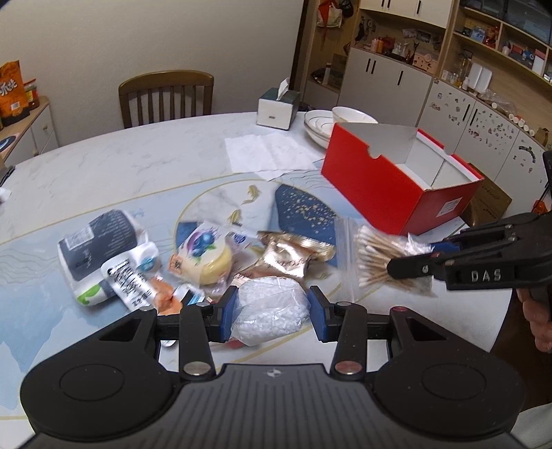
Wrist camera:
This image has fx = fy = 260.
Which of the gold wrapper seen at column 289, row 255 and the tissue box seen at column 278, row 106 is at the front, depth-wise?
the gold wrapper
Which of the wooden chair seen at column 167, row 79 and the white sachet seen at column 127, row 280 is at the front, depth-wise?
the white sachet
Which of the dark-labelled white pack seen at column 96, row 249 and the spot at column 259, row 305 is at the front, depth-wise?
the spot at column 259, row 305
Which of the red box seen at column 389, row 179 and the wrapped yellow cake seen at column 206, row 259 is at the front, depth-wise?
the wrapped yellow cake
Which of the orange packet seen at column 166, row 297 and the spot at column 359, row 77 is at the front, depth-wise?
the orange packet seen at column 166, row 297
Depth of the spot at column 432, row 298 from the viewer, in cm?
31.0 centimeters
